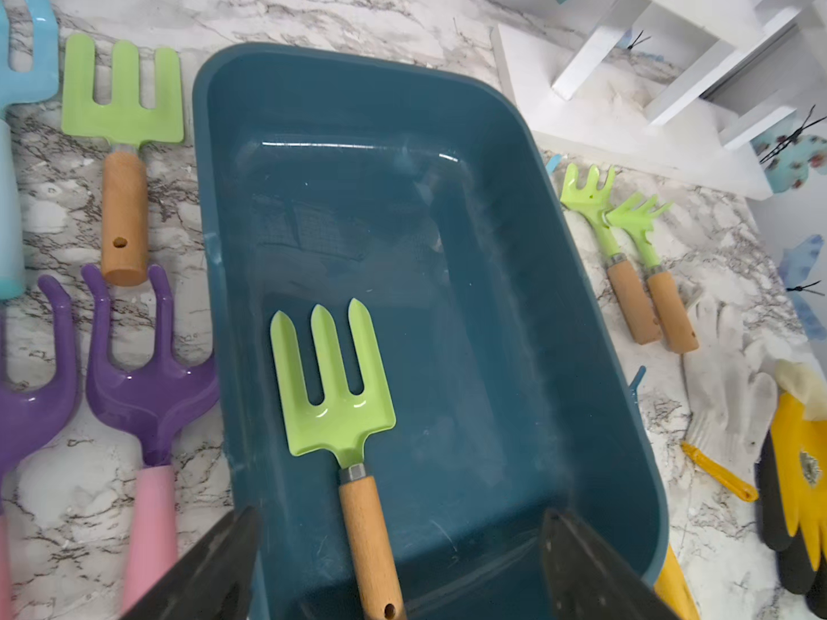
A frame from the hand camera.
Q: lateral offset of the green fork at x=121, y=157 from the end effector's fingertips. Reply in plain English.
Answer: Just about 17.1 centimeters to the left.
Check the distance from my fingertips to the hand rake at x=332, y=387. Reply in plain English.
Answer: Estimated at 15.8 centimeters.
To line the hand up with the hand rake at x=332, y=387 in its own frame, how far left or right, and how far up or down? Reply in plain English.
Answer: You'd move 4.2 centimeters to the left and 6.6 centimeters down.
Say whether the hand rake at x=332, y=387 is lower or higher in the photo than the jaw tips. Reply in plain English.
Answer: In the photo, the hand rake at x=332, y=387 appears higher than the jaw tips.
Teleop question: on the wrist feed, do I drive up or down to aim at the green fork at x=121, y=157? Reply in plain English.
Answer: It's up.
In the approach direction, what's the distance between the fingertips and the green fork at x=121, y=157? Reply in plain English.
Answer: 18.8 centimeters along the approach axis.
